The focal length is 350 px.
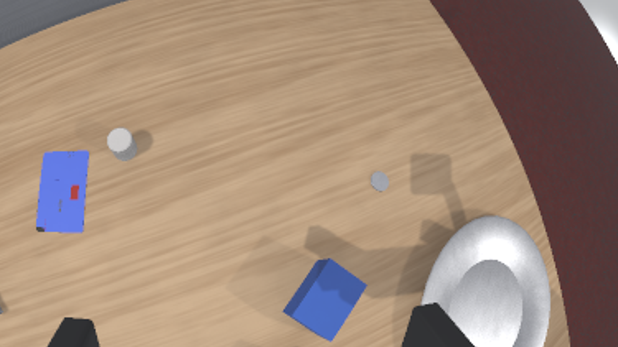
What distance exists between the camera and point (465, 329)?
363 millimetres

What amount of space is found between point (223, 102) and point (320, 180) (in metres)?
0.131

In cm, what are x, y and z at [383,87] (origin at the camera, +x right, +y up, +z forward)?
(9.5, 10.6, 42.5)

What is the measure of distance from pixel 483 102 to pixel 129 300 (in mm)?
521

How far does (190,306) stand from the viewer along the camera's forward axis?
292mm

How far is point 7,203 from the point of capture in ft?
0.857

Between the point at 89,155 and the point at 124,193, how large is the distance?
57mm

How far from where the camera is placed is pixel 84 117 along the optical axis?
0.312 metres

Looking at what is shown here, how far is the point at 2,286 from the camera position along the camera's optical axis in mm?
237

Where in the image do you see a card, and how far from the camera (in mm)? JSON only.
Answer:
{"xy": [63, 191], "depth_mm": 284}

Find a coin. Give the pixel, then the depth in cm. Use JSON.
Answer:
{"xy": [379, 181], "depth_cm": 38.2}

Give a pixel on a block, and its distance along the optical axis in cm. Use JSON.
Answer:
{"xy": [325, 298], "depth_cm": 29.3}

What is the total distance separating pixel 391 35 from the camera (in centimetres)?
46.0

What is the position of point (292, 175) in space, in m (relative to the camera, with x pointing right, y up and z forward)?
(-0.017, -0.002, 0.358)

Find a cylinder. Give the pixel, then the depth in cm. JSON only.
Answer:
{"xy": [122, 143], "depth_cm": 28.8}

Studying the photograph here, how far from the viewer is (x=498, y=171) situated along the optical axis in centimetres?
44.6

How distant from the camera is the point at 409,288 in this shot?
36.0 centimetres
